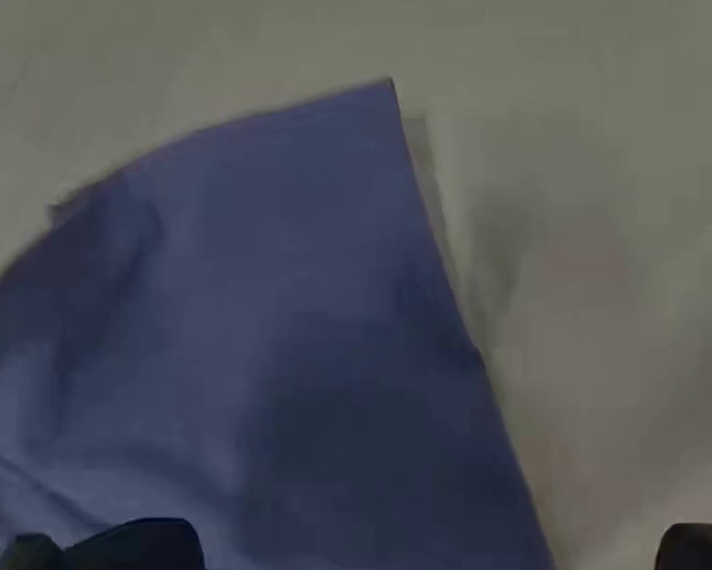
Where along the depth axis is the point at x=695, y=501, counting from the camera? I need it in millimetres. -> 107 millimetres.
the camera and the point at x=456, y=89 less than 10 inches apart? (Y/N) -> Y.
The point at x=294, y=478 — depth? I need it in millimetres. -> 138 millimetres.
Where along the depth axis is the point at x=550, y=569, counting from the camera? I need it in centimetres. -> 11.2 centimetres.
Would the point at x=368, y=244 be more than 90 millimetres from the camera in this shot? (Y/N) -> Y.
